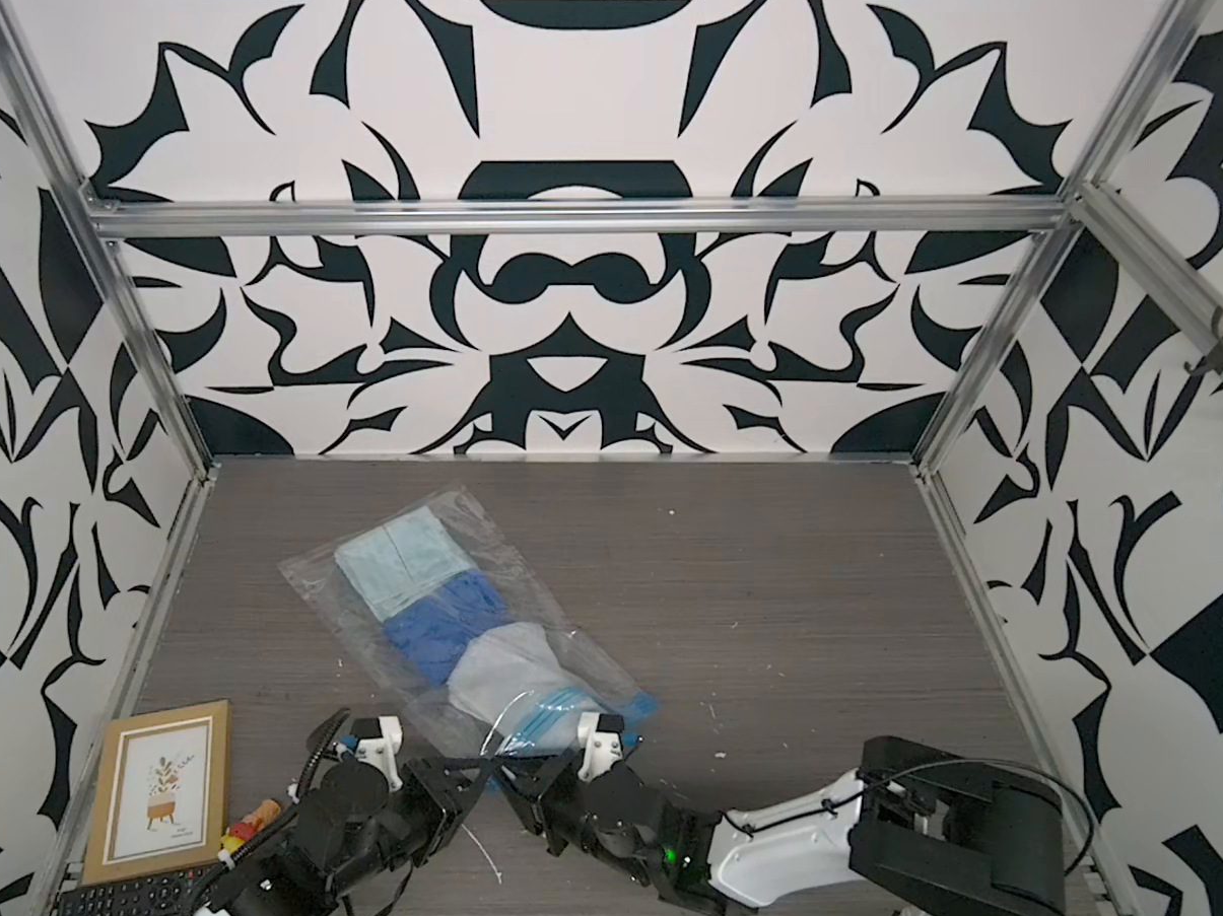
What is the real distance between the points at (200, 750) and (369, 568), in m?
0.308
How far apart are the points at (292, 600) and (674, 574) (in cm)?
53.1
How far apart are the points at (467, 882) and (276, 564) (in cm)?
49.9
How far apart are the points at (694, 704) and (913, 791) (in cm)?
44.6
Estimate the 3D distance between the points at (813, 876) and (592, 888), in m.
0.337
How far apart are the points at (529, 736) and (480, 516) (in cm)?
40.1
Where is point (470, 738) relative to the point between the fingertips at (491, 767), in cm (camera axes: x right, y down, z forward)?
-2.3, -2.8, 0.7
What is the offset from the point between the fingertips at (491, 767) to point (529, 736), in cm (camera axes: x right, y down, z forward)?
4.0, -3.0, 0.9
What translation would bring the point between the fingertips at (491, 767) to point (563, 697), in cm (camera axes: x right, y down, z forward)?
7.7, -7.5, -0.1
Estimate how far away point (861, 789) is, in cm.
51.2
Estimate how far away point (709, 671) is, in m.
0.991
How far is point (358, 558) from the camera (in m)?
1.066
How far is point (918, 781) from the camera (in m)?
0.496
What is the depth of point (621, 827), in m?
0.634
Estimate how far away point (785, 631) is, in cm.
103.4
